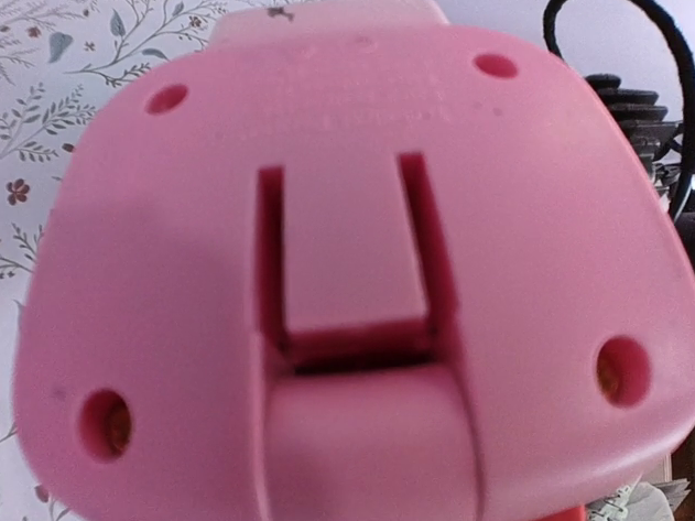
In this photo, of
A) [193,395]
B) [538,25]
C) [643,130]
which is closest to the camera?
[193,395]

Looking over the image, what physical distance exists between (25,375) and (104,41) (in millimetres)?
304

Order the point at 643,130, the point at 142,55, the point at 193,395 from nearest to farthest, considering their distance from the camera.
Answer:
the point at 193,395 → the point at 643,130 → the point at 142,55

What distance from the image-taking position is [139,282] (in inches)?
1.68

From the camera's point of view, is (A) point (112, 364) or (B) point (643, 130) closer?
(A) point (112, 364)

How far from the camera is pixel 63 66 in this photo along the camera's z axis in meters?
0.194

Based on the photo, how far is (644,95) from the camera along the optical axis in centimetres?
6.6

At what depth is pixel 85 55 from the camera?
20.9 centimetres

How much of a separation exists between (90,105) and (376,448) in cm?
29.0

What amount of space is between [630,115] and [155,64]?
0.330 m

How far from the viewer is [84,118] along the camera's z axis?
20.8 cm

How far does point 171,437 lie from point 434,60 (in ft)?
0.207

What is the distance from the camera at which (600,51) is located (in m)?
0.474

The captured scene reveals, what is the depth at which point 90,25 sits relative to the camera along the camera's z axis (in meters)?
0.212

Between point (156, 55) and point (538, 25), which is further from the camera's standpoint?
point (538, 25)

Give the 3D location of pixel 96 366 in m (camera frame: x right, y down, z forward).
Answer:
(-0.032, 0.014, 0.039)

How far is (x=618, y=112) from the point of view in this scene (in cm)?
6.6

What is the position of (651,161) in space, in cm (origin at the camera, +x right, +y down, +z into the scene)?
(6.7, -2.2, 6.3)

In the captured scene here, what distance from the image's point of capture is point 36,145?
0.584 ft

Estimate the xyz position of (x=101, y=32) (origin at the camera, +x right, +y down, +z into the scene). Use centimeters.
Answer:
(-19.9, -18.4, 22.1)

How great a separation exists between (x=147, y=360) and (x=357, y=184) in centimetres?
3.3

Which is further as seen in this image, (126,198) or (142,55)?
(142,55)
